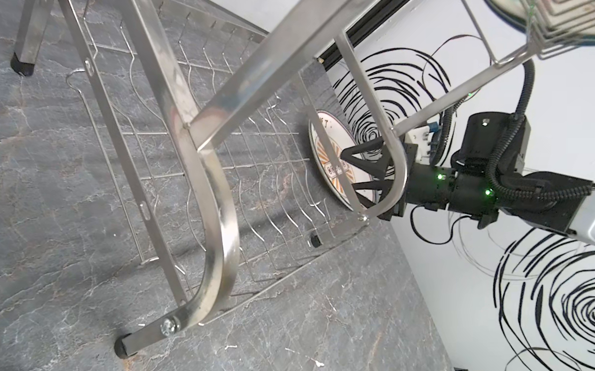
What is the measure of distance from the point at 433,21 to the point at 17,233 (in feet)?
2.71

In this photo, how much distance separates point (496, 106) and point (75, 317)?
0.77 metres

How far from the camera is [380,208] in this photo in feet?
1.40

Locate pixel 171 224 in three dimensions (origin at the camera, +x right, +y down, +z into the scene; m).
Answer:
(-0.120, 0.034, 0.294)

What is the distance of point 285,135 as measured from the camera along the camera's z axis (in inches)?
21.58

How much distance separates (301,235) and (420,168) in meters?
0.20

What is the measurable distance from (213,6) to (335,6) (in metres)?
0.55

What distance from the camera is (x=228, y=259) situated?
0.465 ft

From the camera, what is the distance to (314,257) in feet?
1.50

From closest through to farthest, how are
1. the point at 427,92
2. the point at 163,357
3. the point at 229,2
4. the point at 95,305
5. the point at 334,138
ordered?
the point at 95,305 → the point at 163,357 → the point at 229,2 → the point at 334,138 → the point at 427,92

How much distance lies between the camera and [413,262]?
784mm

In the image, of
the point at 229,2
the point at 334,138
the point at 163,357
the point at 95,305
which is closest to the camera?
the point at 95,305

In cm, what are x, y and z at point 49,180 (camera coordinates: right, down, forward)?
(-18.9, -0.5, 22.3)

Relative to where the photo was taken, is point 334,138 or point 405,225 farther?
point 405,225

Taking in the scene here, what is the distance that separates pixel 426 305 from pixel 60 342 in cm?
74.2

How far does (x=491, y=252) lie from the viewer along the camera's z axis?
0.71 meters

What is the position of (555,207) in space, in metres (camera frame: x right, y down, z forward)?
(0.286, 0.028, 0.439)

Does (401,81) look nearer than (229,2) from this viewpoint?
No

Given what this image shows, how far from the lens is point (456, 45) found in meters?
0.77

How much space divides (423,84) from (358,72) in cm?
42.0

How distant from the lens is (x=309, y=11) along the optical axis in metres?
0.11

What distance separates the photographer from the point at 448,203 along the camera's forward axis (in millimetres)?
514

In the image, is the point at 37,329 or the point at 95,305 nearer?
the point at 37,329
